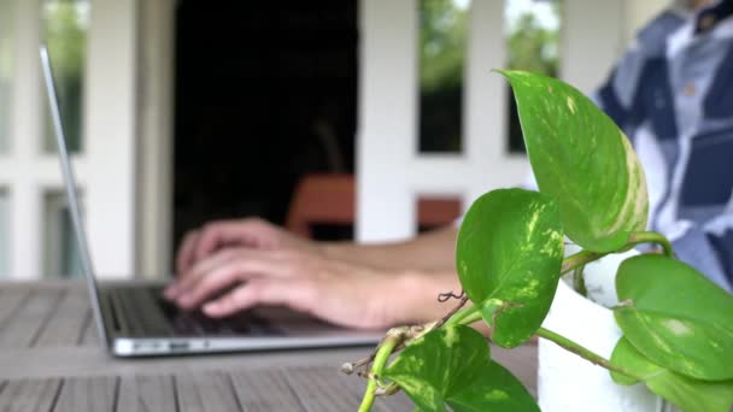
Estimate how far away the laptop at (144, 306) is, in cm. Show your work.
Edge pixels: (38, 49), (375, 343)
Actual size ≈ 35.1 cm
Size in the image = √((375 - 38)² + (343 - 49)²) = 447 px
Focal length ≈ 860 px
Depth = focal length × actual size / size in the image = 860 × 35.1 / 447 = 67.5 cm
